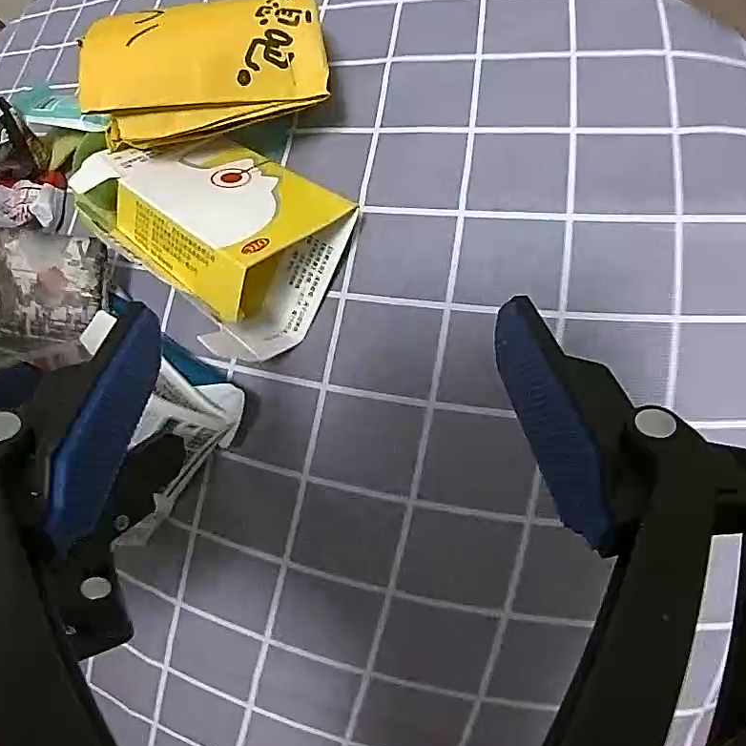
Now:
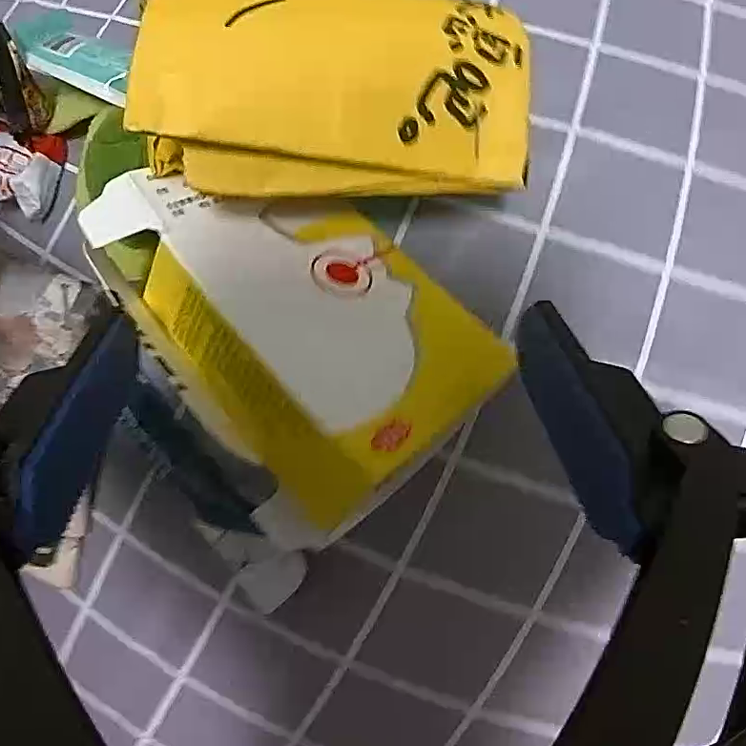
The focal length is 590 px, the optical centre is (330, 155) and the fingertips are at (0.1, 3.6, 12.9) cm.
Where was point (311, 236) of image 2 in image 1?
[212, 164]
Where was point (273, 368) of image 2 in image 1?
[184, 227]
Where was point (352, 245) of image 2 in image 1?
[239, 164]
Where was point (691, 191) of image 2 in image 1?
[482, 72]
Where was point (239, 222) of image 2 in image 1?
[167, 165]
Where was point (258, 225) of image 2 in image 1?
[178, 165]
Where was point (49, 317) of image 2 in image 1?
[71, 264]
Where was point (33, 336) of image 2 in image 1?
[62, 279]
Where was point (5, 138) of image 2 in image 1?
[21, 183]
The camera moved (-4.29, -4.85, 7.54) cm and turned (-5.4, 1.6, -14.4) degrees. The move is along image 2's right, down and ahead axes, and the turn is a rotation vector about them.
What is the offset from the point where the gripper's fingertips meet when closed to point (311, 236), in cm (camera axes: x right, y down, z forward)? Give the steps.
In image 1: (212, 164)
Lens distortion: small
With the camera's turn undone = (212, 164) rotated by (5.4, -1.6, 14.4) degrees = (203, 77)
Parallax in y = 77 - 236 = -159 px
Pixels from centre = 77 - 155 = -78 px
Depth = (focal length * move down - pixels from centre * move ahead) / parallax = (590 * (-4.85) - (-78) * 7.54) / (-159) = (-2861.5 - (-588.12)) / (-159) = -2273.38 / (-159) = 14.3 cm
Right of the camera = (x - centre x) * depth / focal length = (311 - 330) * 14.3 / 590 = -0.5 cm
Down from the camera = (y - centre y) * depth / focal length = (236 - 155) * 14.3 / 590 = 2.0 cm
Offset = (right, down, depth) - fingertips = (-0.5, 2.0, 14.3) - (0.1, 3.6, 12.9) = (-0.6, -1.6, 1.4) cm
Would the fingertips close on that exact spot? no
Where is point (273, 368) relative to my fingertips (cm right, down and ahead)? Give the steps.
In image 1: (184, 227)
Lens distortion: small
With the camera's turn undone = (184, 227) rotated by (5.4, -1.6, 14.4) degrees = (161, 131)
Parallax in y = 131 - 368 = -237 px
Pixels from centre = 131 - 155 = -24 px
Depth = (focal length * move down - pixels from centre * move ahead) / parallax = (590 * (-4.85) - (-24) * 7.54) / (-237) = (-2861.5 - (-180.96)) / (-237) = -2680.54 / (-237) = 11.3 cm
Right of the camera ≈ -1.1 cm
Down from the camera ≈ 4.3 cm
Offset = (right, down, depth) - fingertips = (-1.1, 4.3, 11.3) - (0.1, 3.6, 12.9) = (-1.2, 0.7, -1.6) cm
Would the fingertips close on that exact spot? yes
